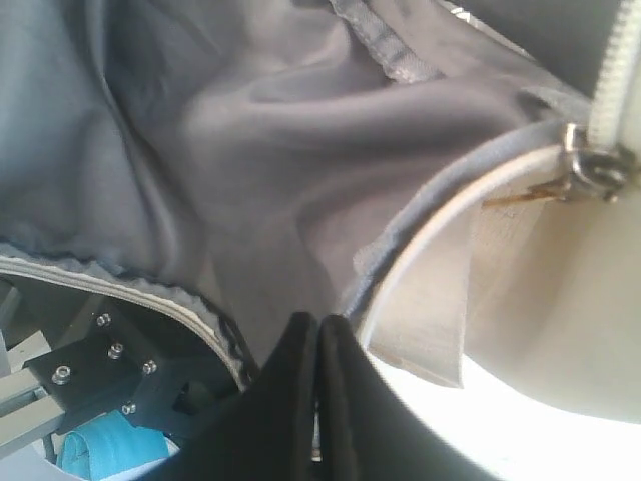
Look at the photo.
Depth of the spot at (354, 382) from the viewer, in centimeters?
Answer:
8.5 centimeters
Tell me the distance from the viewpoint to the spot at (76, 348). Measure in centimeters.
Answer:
30.3 centimeters
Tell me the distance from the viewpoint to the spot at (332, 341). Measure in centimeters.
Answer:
10.0 centimeters
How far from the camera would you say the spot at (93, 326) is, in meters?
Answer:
0.328 meters
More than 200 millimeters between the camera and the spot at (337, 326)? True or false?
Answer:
false
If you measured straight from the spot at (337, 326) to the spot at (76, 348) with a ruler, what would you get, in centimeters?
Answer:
25.4 centimeters
